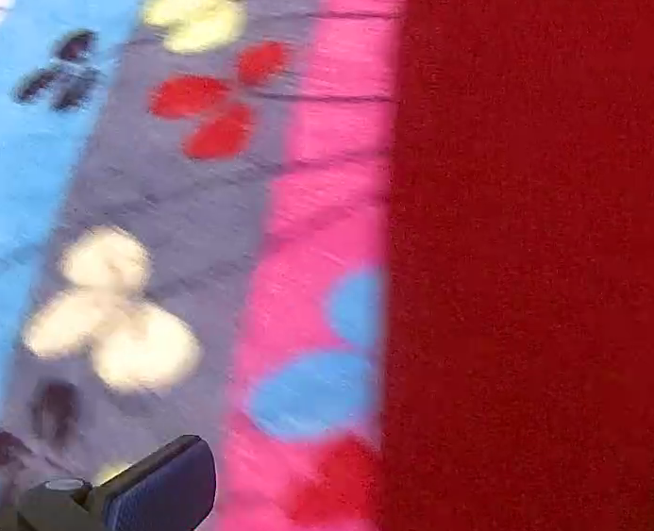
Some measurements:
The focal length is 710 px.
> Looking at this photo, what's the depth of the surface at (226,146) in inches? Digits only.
10.6
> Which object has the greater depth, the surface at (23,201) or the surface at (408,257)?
surface at (23,201)
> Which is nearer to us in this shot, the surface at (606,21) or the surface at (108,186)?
surface at (606,21)
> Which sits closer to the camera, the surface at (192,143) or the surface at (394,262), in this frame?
surface at (394,262)
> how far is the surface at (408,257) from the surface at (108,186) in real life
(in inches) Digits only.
5.2
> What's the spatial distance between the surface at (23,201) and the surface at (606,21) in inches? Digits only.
9.8
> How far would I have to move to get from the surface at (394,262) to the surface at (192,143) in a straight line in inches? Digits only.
4.1
